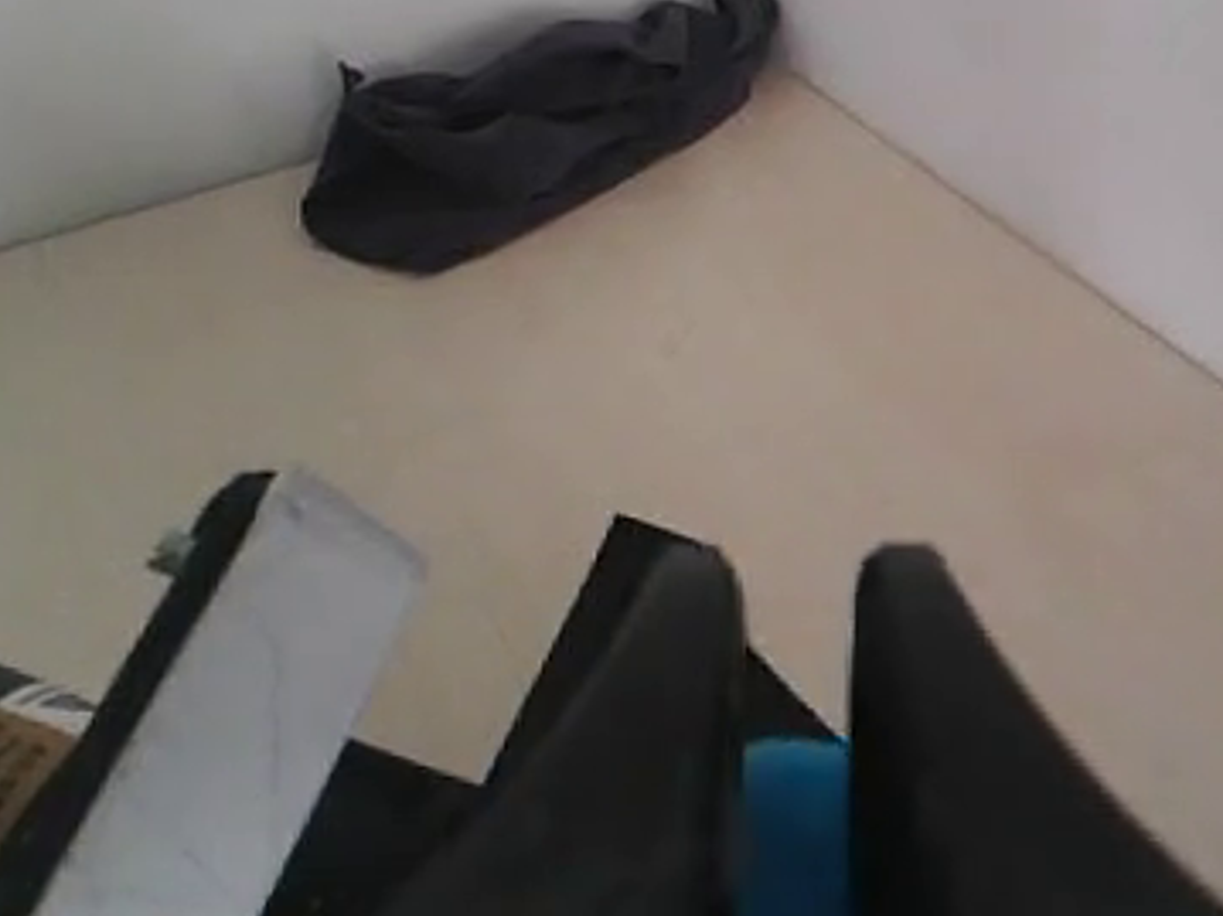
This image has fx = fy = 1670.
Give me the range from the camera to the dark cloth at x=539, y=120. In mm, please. 766 millimetres.
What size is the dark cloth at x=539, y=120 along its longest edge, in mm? 229 millimetres.
